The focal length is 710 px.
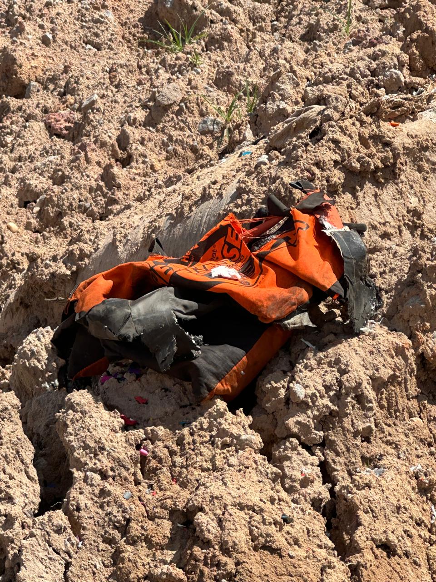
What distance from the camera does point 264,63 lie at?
201 inches

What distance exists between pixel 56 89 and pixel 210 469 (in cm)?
371

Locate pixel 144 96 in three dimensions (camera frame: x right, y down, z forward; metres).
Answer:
(-0.51, -1.36, 4.98)

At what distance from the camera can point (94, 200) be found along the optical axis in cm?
454

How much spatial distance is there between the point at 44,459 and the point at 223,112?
266 cm

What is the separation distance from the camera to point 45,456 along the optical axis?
3012 millimetres

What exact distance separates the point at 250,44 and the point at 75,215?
1.95m

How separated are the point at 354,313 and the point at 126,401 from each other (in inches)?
38.9

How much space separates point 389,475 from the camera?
8.49 ft

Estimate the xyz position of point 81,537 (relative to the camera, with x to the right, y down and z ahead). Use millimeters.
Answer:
(-471, 848, 2459)

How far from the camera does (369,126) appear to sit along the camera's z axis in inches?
138

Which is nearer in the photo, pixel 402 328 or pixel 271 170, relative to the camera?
pixel 402 328

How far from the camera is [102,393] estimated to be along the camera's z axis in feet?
9.72

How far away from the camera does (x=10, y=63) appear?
17.8ft

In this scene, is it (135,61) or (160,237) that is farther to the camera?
(135,61)

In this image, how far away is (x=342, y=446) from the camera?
2652 mm

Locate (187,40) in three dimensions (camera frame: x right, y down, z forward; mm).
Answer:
(-221, -1829, 5230)

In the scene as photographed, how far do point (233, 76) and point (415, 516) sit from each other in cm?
345

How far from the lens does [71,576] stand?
2.36 metres

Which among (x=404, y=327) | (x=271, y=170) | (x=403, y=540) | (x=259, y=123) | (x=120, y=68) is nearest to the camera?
(x=403, y=540)

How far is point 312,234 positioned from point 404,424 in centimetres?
84

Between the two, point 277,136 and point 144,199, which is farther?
point 144,199

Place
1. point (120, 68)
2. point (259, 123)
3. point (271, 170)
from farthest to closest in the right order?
point (120, 68)
point (259, 123)
point (271, 170)
